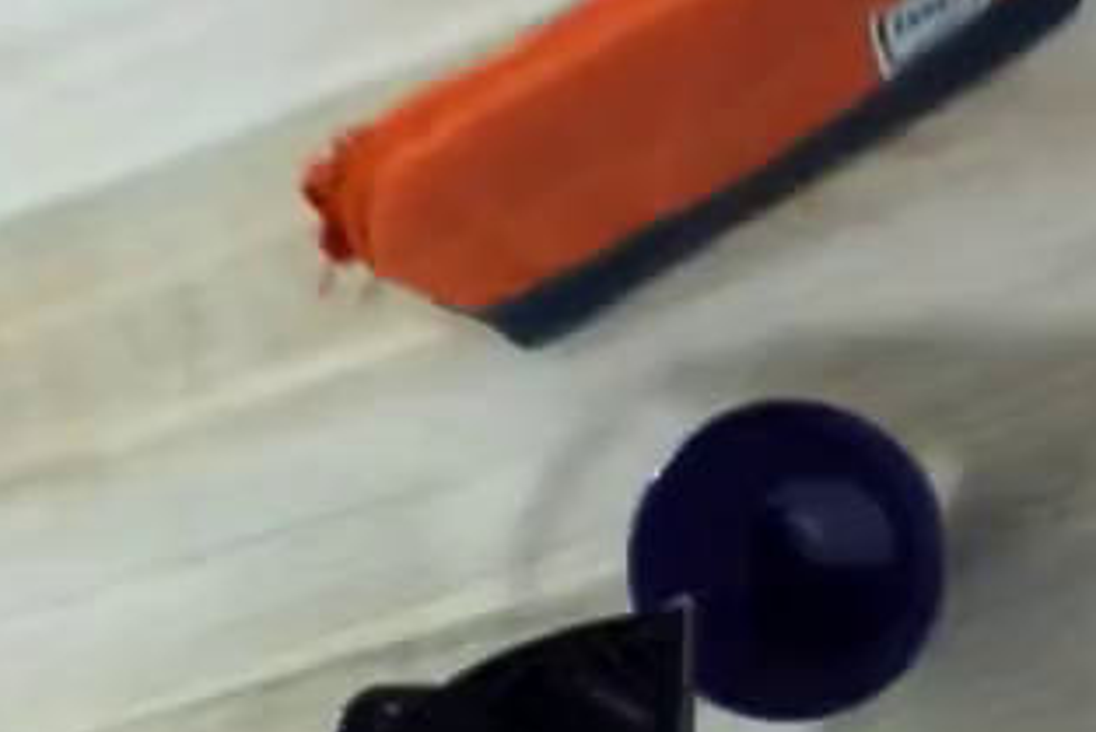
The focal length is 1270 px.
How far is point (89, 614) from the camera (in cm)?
45.1
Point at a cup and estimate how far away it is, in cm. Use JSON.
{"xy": [789, 555], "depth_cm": 34.7}
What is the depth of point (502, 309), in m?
0.394
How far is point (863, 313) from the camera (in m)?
0.404
